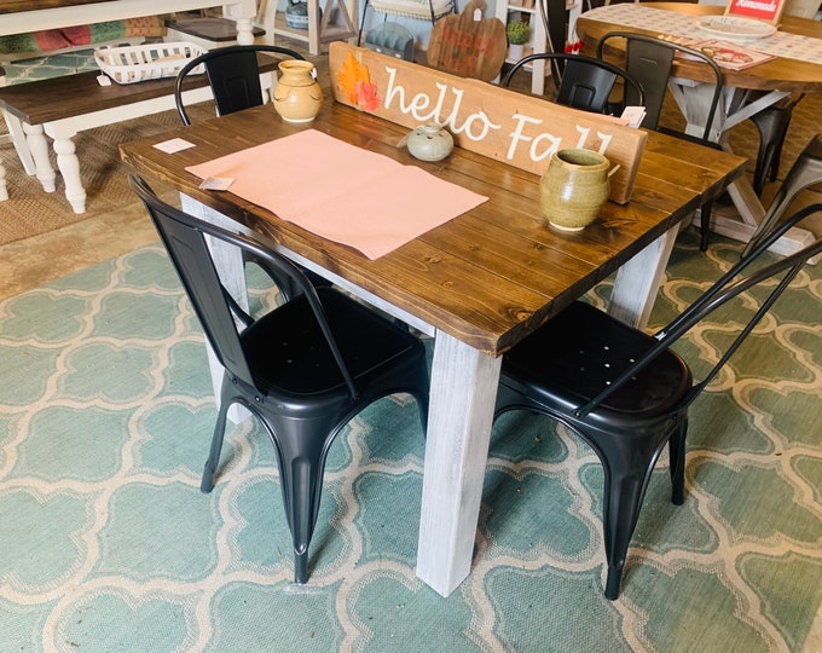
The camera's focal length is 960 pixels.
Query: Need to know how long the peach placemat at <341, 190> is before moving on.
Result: 1.5 ft
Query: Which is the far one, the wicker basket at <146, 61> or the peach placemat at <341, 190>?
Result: The wicker basket
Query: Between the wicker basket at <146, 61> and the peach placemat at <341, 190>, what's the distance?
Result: 5.4 ft
